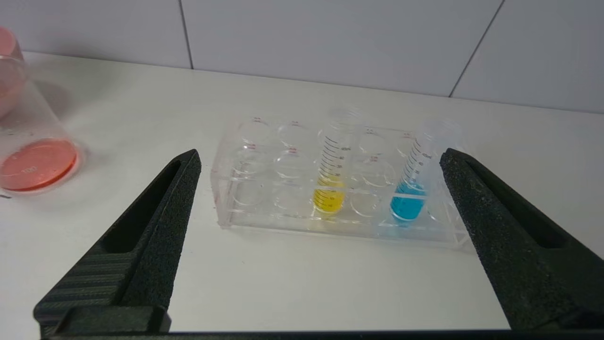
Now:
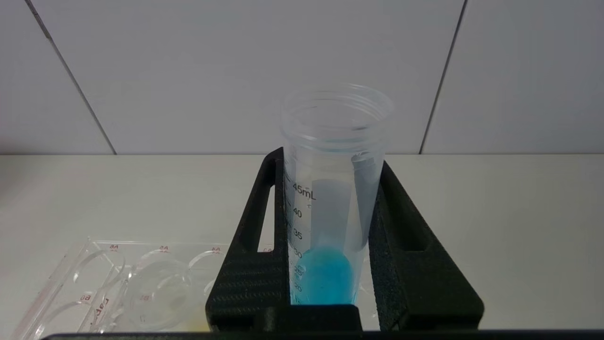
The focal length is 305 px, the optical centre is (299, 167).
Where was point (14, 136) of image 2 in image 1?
[104, 42]
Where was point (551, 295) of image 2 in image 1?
[540, 197]
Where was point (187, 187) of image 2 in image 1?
[264, 102]
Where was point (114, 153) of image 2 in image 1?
[191, 67]
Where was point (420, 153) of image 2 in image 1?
[450, 96]
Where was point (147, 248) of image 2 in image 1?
[243, 142]
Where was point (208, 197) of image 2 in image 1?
[284, 111]
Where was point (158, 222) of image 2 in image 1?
[247, 125]
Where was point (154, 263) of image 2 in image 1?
[252, 153]
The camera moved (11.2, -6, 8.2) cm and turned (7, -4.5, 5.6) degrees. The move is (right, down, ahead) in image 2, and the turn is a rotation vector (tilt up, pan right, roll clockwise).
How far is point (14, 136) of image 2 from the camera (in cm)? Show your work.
In image 1: (104, 42)
Lens distortion: small
Corrected for the turn = (104, 42) rotated by (-7, 4.5, -5.6) degrees = (134, 105)
Parallax in x = 134 - 14 = 120 px
Pixels from centre = 134 - 299 = -165 px
Depth = (focal length × move right - pixels from centre × move ahead) / parallax = (305 × 11.2 - (-165) × 8.2) / 120 = (3416 - (-1353)) / 120 = 4769 / 120 = 39.7 cm
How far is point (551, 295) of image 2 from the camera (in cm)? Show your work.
In image 1: (540, 197)
Lens distortion: small
Corrected for the turn = (540, 197) rotated by (-7, 4.5, -5.6) degrees = (590, 212)
Parallax in y = 212 - 295 = -83 px
Pixels from centre = 212 - 167 = 45 px
Depth = (focal length × move down - pixels from centre × move ahead) / parallax = (305 × (-6) - 45 × 8.2) / (-83) = (-1830 - 369) / (-83) = -2199 / (-83) = 26.5 cm
